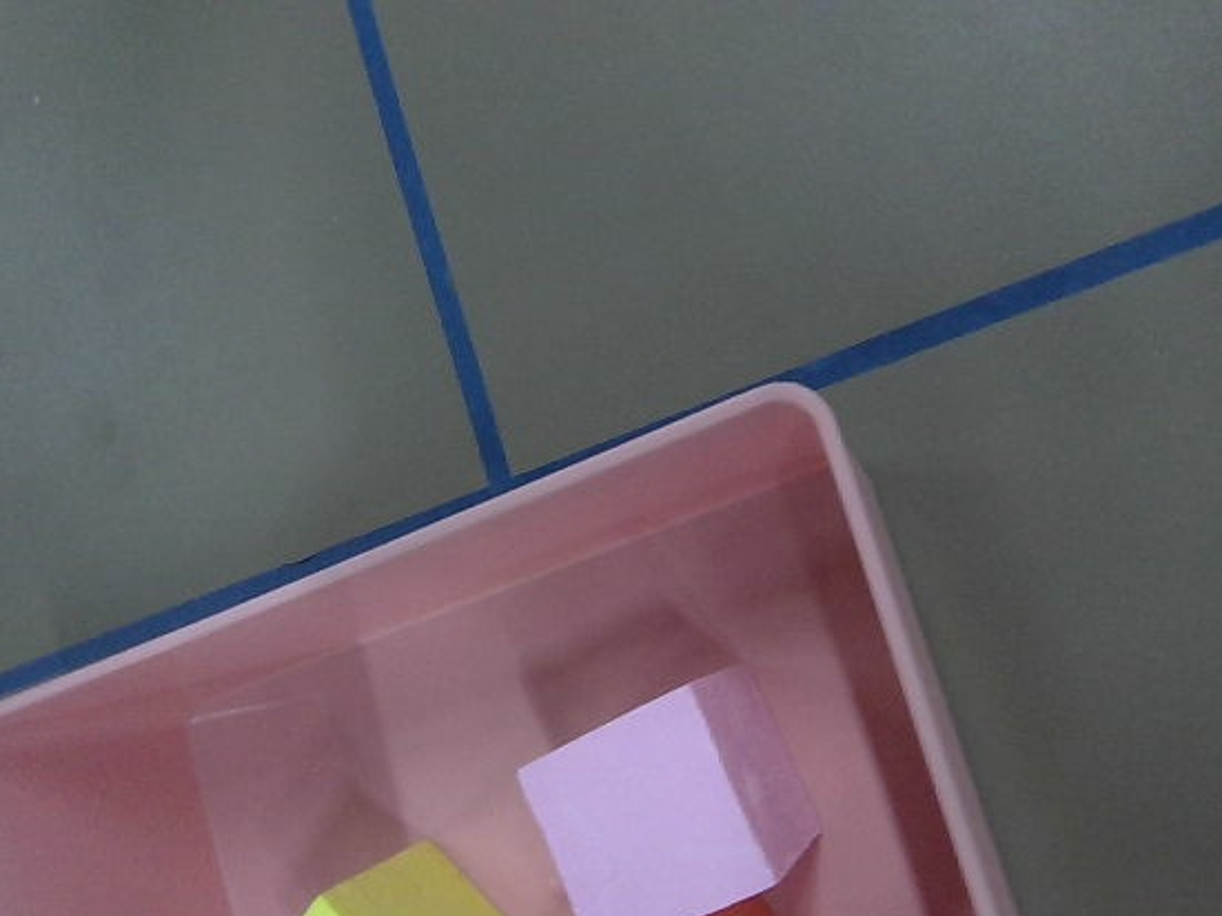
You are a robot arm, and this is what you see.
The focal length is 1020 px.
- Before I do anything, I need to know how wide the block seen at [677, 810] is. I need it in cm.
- roughly 8.3 cm
